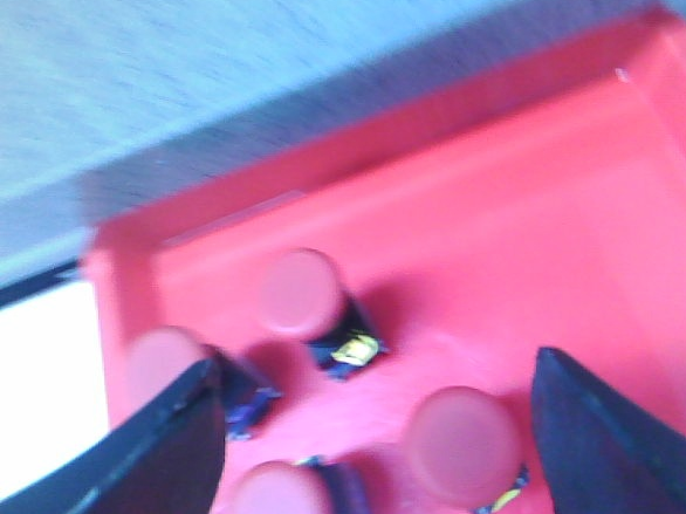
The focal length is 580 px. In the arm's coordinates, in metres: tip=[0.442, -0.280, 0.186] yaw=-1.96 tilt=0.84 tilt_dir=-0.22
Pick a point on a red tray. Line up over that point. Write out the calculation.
Red tray: at (562, 207)
Where the gripper would land: (432, 449)
Gap right in the picture ≈ 0.065 m
Gap up in the picture ≈ 0.121 m
Picture right, in the arm's axes = (cos(yaw), sin(yaw)) = (cos(-1.96), sin(-1.96)) = (-0.379, -0.925)
Picture up, in the arm's axes = (-sin(yaw), cos(yaw)) = (0.925, -0.379)
Move = gap right × picture right + gap up × picture up = 0.065 × (-0.379, -0.925) + 0.121 × (0.925, -0.379) = (0.087, -0.106) m
New position = tip + move = (0.442, -0.280) + (0.087, -0.106) = (0.529, -0.386) m
Length of the move = √(0.087² + (-0.106)²) = 0.137 m
Already lined up (within 0.02 m)? 0.137 ≥ 0.02, so no
